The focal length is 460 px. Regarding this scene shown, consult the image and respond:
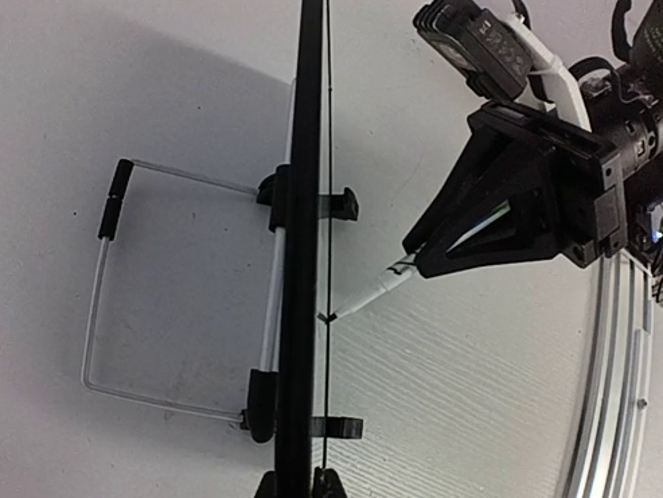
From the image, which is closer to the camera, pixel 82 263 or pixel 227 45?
pixel 82 263

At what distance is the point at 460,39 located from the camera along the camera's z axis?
0.170 metres

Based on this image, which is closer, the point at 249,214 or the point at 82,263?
the point at 82,263

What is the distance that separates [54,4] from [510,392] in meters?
0.529

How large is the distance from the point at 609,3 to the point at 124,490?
29.11 inches

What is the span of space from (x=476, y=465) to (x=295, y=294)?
0.298 m

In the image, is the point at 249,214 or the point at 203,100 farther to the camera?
the point at 203,100

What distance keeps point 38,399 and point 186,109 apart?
0.235m

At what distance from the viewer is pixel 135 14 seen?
0.356 m

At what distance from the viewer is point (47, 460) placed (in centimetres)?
20.8

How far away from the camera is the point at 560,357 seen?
0.375 m

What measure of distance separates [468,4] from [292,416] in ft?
0.571

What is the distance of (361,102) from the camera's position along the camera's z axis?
403mm

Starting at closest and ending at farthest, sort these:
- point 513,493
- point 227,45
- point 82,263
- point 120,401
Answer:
point 120,401 → point 82,263 → point 513,493 → point 227,45

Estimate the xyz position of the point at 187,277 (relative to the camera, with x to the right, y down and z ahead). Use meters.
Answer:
(-0.093, 0.019, 0.285)

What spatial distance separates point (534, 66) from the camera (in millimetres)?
190

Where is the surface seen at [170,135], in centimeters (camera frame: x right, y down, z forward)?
(-12.0, -8.5, 32.0)

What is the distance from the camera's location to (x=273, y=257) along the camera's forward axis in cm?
31.2

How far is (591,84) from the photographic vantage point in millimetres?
217

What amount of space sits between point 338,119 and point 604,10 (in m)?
0.446

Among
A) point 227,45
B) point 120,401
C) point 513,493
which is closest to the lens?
point 120,401

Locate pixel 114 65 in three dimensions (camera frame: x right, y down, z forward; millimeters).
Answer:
(-176, -152, 327)

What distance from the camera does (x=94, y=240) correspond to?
10.63 inches
